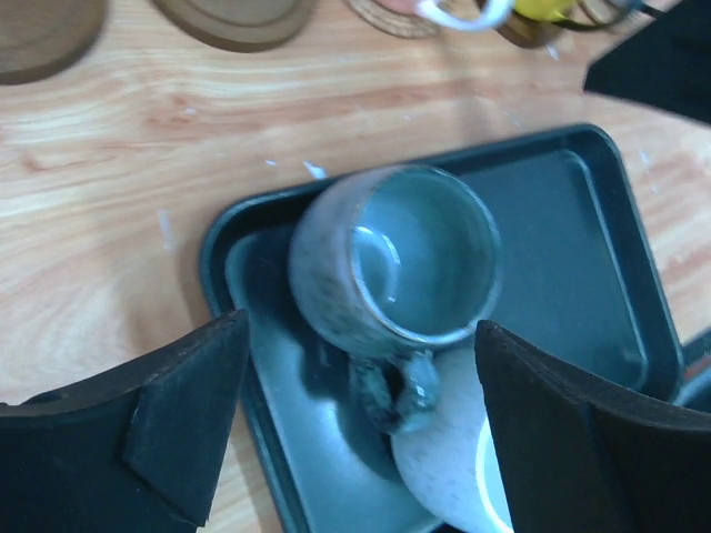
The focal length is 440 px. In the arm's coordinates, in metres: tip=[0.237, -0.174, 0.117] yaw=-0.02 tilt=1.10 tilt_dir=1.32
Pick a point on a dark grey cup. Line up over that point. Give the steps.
Dark grey cup: at (393, 254)
Going straight down, the gripper lands at: (284, 331)
Gap right in the image: about 0.061 m
Gap up in the image: about 0.048 m
Image right, in the arm's axes = (cos(yaw), sin(yaw)) = (cos(-0.02), sin(-0.02)) = (1.000, -0.020)
Image up, in the arm's axes = (-sin(yaw), cos(yaw)) = (0.020, 1.000)
Move = gap right * image right + gap up * image up = 0.061 * (1.000, -0.020) + 0.048 * (0.020, 1.000) = (0.062, 0.047) m
Target = tip + move = (0.237, -0.174) + (0.062, 0.047) = (0.299, -0.127) m
Length of the move = sqrt(0.062^2 + 0.047^2) = 0.078 m
Lined up before the move (within 0.02 m)? 0.078 >= 0.02, so no
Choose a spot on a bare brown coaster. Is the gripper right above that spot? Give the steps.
Bare brown coaster: at (46, 33)
Going straight down, the gripper lands at: (284, 331)
Gap right in the image: about -0.128 m
Gap up in the image: about 0.135 m
Image right, in the arm's axes = (cos(yaw), sin(yaw)) = (cos(-0.02), sin(-0.02)) = (1.000, -0.020)
Image up, in the arm's axes = (-sin(yaw), cos(yaw)) = (0.020, 1.000)
Move = gap right * image right + gap up * image up = -0.128 * (1.000, -0.020) + 0.135 * (0.020, 1.000) = (-0.125, 0.138) m
Target = tip + move = (0.237, -0.174) + (-0.125, 0.138) = (0.112, -0.036) m
Length of the move = sqrt((-0.125)^2 + 0.138^2) = 0.186 m
Lined up (within 0.02 m)? 0.186 >= 0.02, so no
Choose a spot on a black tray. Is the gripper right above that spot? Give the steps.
Black tray: at (581, 293)
Going straight down, the gripper lands at: (284, 331)
Gap right in the image: about 0.243 m
Gap up in the image: about 0.038 m
Image right, in the arm's axes = (cos(yaw), sin(yaw)) = (cos(-0.02), sin(-0.02)) = (1.000, -0.020)
Image up, in the arm's axes = (-sin(yaw), cos(yaw)) = (0.020, 1.000)
Move = gap right * image right + gap up * image up = 0.243 * (1.000, -0.020) + 0.038 * (0.020, 1.000) = (0.244, 0.033) m
Target = tip + move = (0.237, -0.174) + (0.244, 0.033) = (0.481, -0.141) m
Length of the move = sqrt(0.244^2 + 0.033^2) = 0.246 m
Lined up (within 0.02 m)? 0.246 >= 0.02, so no
